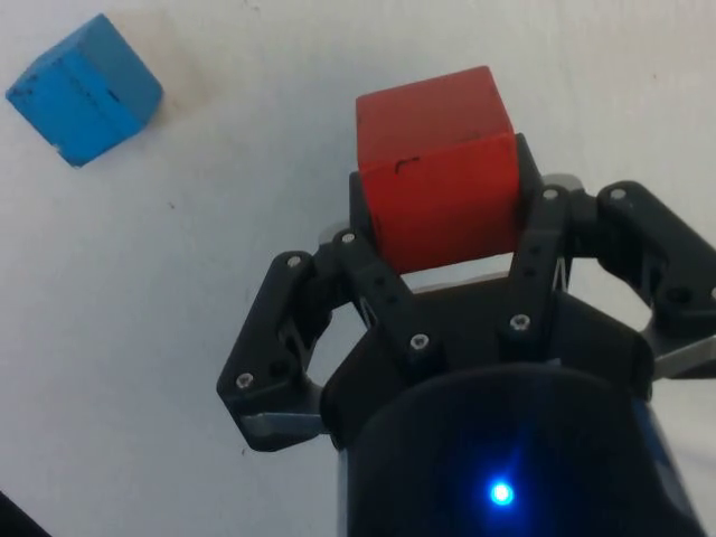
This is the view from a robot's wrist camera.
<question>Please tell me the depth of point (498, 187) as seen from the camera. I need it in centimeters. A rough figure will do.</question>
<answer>19</answer>
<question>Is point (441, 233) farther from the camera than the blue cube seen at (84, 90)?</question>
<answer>Nope</answer>
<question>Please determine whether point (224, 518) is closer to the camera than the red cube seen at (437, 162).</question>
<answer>Nope</answer>
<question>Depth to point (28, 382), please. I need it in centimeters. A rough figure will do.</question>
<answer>53</answer>
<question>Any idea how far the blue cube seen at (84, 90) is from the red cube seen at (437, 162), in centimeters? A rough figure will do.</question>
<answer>22</answer>
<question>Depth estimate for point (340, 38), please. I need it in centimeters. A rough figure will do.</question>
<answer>38</answer>
